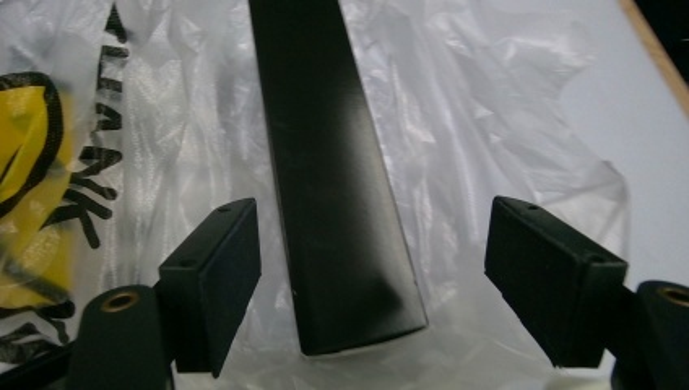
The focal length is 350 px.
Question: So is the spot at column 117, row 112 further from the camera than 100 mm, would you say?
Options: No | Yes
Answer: Yes

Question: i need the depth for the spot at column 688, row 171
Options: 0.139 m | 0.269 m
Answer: 0.269 m

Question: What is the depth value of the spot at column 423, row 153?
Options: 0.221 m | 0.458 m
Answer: 0.221 m

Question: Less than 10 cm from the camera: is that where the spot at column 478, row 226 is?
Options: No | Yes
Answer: No

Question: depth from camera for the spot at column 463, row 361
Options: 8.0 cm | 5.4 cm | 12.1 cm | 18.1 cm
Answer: 18.1 cm

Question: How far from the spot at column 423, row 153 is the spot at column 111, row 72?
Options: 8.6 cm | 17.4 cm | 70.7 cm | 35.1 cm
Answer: 17.4 cm

